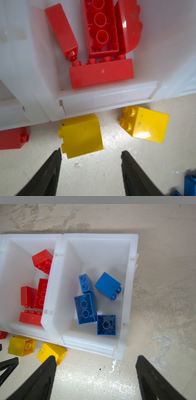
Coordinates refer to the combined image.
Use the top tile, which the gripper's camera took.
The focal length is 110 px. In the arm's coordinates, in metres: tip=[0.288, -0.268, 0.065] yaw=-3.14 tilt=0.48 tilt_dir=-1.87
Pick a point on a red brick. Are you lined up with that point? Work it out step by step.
Red brick: at (3, 141)
Going straight down, the gripper lands at: (91, 149)
Gap right in the image: about -0.089 m
Gap up in the image: about 0.006 m
Image right, in the arm's axes = (cos(yaw), sin(yaw)) = (cos(-3.14), sin(-3.14)) = (-1.000, -0.002)
Image up, in the arm's axes = (-sin(yaw), cos(yaw)) = (0.002, -1.000)
Move = gap right * image right + gap up * image up = -0.089 * (-1.000, -0.002) + 0.006 * (0.002, -1.000) = (0.089, -0.006) m
Target = tip + move = (0.288, -0.268) + (0.089, -0.006) = (0.377, -0.274) m
Length of the move = sqrt(0.089^2 + (-0.006)^2) = 0.089 m
Lined up (within 0.02 m)? 0.089 >= 0.02, so no
